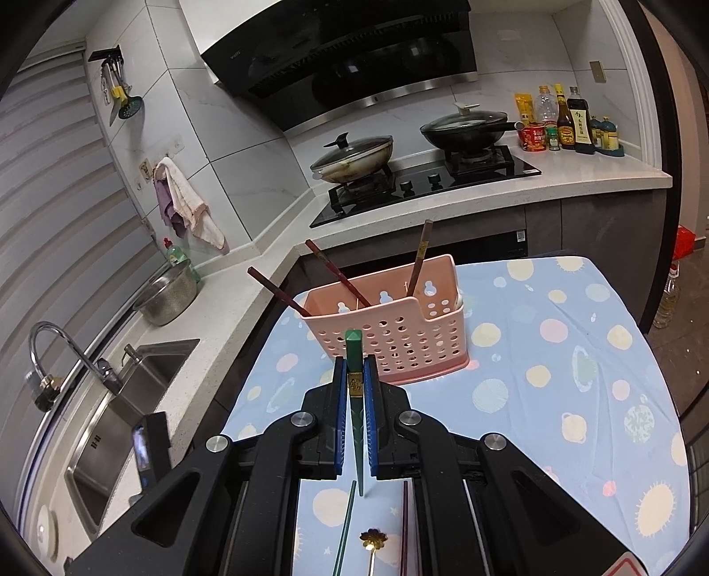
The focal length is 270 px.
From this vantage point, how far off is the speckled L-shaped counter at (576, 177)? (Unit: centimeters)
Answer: Somewhere near 52.4 centimeters.
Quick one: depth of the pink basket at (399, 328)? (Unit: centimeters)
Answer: The depth is 30.3 centimeters.
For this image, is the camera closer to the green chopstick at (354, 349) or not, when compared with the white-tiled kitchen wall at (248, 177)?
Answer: yes
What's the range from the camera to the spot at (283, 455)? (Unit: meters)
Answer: Around 0.061 meters.
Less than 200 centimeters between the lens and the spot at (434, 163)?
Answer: yes
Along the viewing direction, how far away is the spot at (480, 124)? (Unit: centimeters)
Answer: It's about 63.2 centimeters away.
